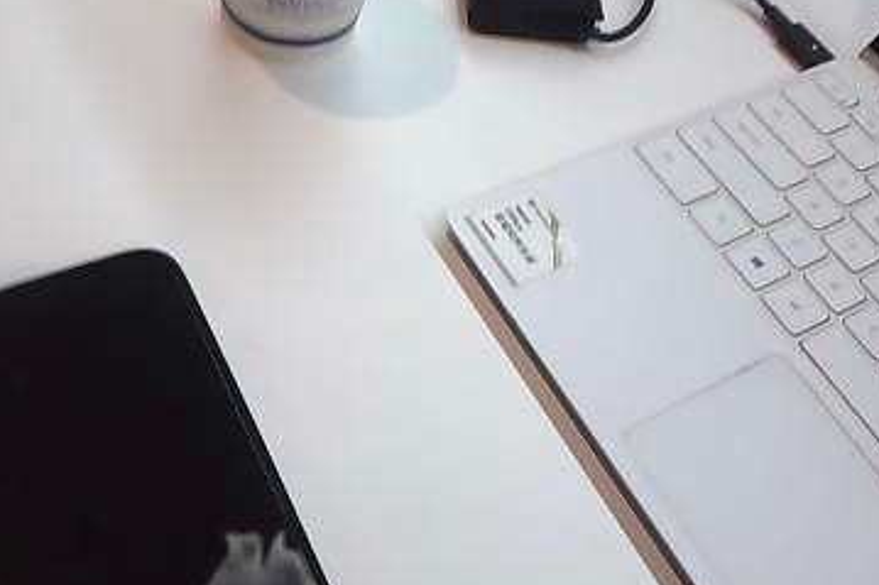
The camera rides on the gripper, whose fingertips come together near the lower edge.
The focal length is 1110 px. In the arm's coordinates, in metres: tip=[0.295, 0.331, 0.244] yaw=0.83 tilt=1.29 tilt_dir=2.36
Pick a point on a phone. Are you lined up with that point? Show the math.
Phone: pixel (126, 495)
Going straight down, the gripper lands: below the image
Error right in the image: about -0.030 m
Error up in the image: about 0.091 m
Image right, in the arm's axes = (cos(yaw), sin(yaw)) = (cos(0.83), sin(0.83)) = (0.675, 0.738)
Image up, in the arm's axes = (-sin(yaw), cos(yaw)) = (-0.738, 0.675)
Move = error right * image right + error up * image up = -0.030 * (0.675, 0.738) + 0.091 * (-0.738, 0.675) = (-0.087, 0.039) m
Goal = tip + move = (0.295, 0.331) + (-0.087, 0.039) = (0.208, 0.370) m
Length of the move = sqrt((-0.087)^2 + 0.039^2) = 0.095 m
Lined up (within 0.02 m)? 0.095 >= 0.02, so no
